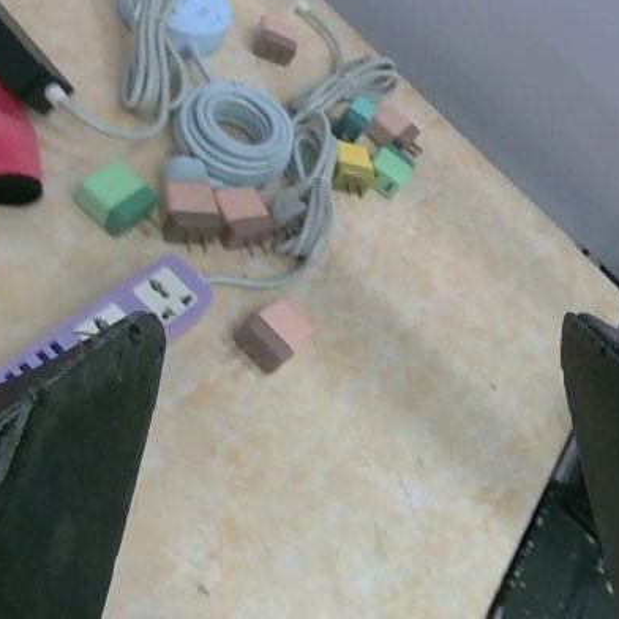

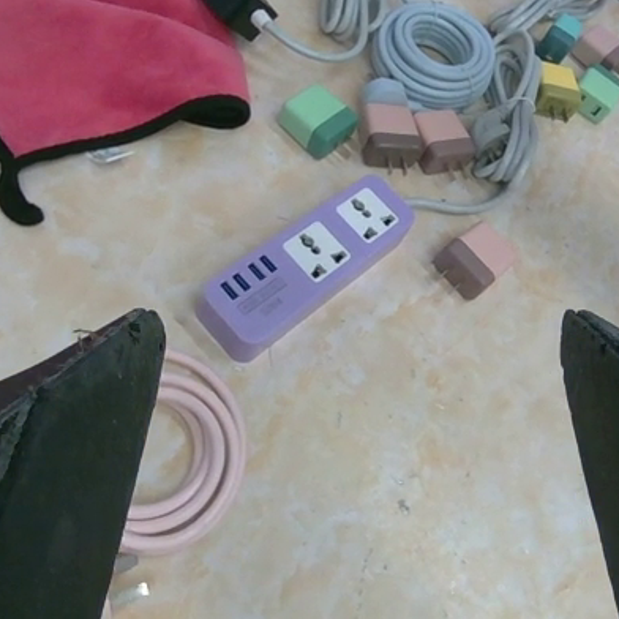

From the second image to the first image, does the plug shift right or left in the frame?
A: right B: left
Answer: B: left
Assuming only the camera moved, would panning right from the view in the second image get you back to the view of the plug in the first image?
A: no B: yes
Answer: B: yes
